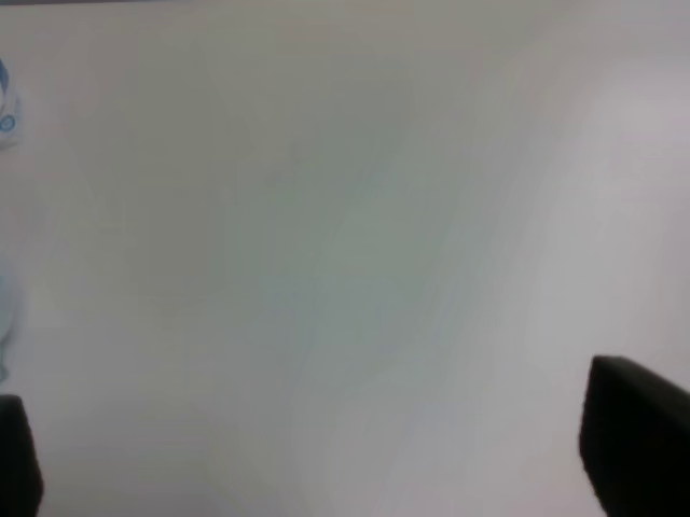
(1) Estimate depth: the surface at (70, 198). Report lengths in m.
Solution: I'd estimate 0.468 m.
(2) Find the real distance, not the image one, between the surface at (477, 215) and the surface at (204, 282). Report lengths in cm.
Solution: Somewhere around 18.9 cm.
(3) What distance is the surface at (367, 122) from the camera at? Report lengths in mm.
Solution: That's 504 mm.
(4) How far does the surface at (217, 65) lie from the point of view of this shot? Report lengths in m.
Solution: About 0.536 m.
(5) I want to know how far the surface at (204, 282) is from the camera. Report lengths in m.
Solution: 0.431 m from the camera.
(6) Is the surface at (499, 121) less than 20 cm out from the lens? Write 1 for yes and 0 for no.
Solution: 0
